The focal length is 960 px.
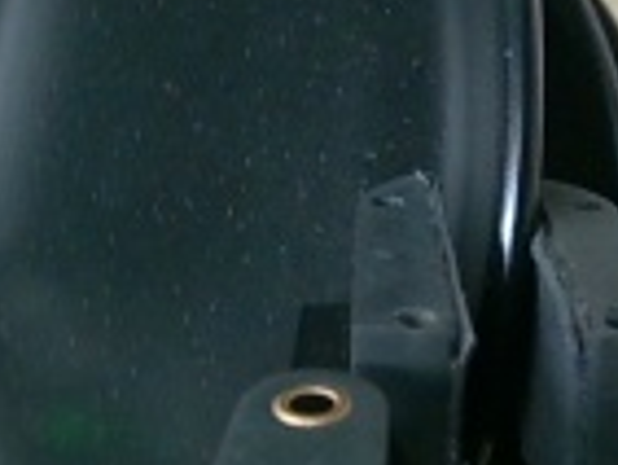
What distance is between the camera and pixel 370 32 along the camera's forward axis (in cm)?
14.9

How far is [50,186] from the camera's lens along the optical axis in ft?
0.721

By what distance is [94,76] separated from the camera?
0.213m

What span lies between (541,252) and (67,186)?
0.150m

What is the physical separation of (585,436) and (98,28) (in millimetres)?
166

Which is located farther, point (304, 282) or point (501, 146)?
point (304, 282)

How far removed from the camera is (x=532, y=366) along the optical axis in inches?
3.38

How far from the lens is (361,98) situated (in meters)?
0.151

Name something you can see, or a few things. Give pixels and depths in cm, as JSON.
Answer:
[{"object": "plate", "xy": [190, 41], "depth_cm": 19.1}]

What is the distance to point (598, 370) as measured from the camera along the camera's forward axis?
72 mm

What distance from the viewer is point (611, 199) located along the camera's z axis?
96 millimetres

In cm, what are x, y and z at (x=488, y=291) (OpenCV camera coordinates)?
(1.7, 0.6, 8.9)

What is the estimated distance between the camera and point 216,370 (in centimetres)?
17.3

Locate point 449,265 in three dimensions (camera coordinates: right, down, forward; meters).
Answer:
(0.013, 0.003, 0.086)

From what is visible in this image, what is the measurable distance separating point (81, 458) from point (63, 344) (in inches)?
1.00
